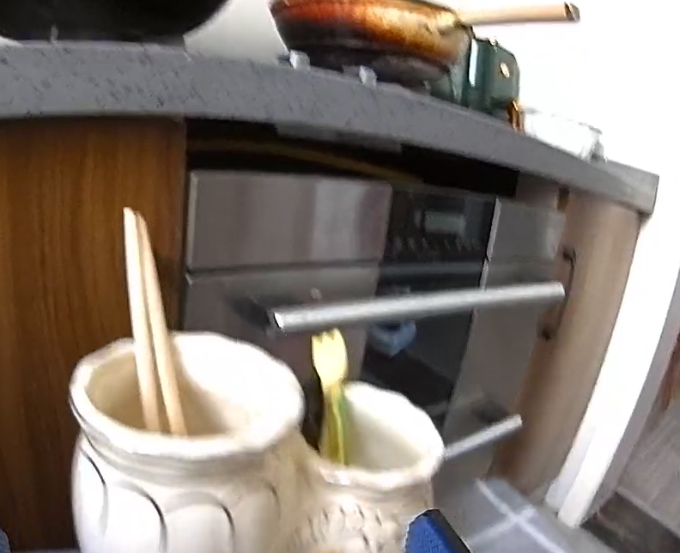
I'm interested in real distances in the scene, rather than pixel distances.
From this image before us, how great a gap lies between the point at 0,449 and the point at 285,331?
0.764ft

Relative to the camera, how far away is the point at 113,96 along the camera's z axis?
0.920 feet

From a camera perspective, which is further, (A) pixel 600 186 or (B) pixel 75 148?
(A) pixel 600 186

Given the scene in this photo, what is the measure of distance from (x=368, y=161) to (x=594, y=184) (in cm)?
38.5

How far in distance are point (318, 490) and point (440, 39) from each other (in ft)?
2.279

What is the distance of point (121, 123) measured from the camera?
31.4 centimetres

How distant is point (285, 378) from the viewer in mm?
201

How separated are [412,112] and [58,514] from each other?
45.4 cm

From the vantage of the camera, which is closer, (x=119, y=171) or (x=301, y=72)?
(x=119, y=171)

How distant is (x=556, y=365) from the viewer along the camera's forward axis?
91.3cm

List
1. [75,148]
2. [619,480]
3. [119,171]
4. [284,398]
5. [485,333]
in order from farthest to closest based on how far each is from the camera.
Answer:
[619,480]
[485,333]
[119,171]
[75,148]
[284,398]

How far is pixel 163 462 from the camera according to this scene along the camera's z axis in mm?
150

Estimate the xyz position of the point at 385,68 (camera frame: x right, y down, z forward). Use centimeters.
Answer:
(8.0, -31.1, 75.1)

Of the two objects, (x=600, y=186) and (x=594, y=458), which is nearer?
(x=600, y=186)

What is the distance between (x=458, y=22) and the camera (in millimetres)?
682

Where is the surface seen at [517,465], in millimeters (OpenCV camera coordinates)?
(366, 349, 961)

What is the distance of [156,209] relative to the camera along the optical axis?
34.8 cm

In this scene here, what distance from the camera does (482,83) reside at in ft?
3.713

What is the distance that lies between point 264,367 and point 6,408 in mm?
227

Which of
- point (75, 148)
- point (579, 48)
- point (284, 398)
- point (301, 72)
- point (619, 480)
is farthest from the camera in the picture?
point (619, 480)

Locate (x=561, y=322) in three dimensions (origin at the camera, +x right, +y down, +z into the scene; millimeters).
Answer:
(387, 61, 859)

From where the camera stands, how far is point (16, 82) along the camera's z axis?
0.240 metres

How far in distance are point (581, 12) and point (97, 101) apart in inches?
47.61
